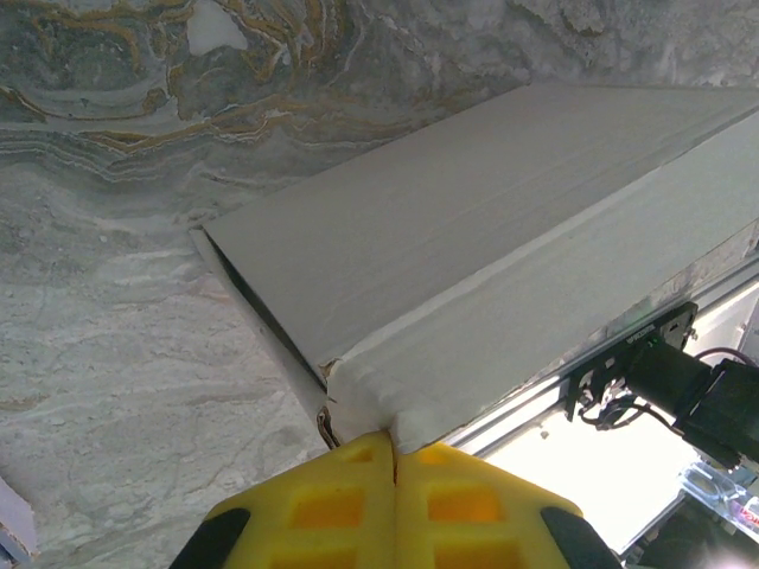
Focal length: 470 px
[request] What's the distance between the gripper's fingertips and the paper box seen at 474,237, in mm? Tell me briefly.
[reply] My estimate: 57 mm.
